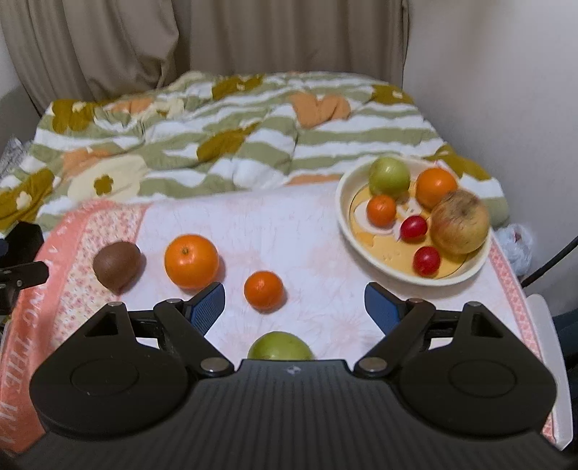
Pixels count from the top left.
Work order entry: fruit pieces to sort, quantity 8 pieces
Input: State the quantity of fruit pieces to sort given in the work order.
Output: The work order gives a quantity of 8 pieces.
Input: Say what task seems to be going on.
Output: Possibly moving fruit onto a plate
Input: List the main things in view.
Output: Assorted round fruit, a plate, a table, a patterned bed cover, curtains and a black gripper
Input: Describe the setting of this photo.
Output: A cloth-covered table beside a bed in a bedroom
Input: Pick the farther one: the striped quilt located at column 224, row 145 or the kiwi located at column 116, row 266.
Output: The striped quilt.
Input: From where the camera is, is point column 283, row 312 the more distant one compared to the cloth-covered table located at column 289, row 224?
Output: No.
